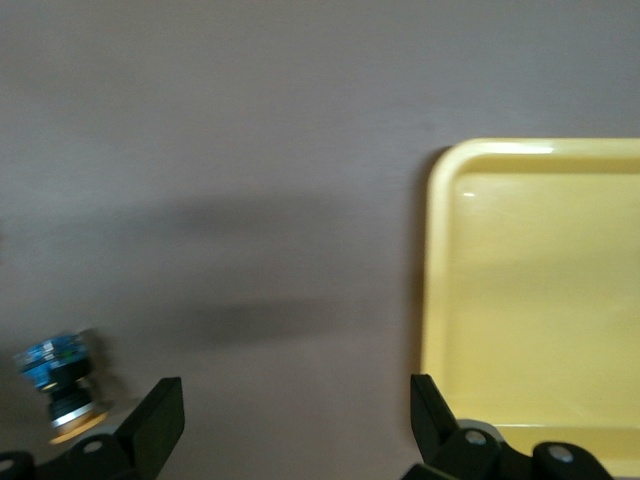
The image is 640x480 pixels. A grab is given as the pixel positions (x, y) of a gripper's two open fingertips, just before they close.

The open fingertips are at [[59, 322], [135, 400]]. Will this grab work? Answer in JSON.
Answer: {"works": false, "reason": "slips"}

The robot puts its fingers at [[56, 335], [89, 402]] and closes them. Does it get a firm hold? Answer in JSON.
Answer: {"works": false, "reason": "finger_hits_object"}

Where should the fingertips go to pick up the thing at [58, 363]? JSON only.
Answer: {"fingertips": [[38, 338], [108, 420]]}

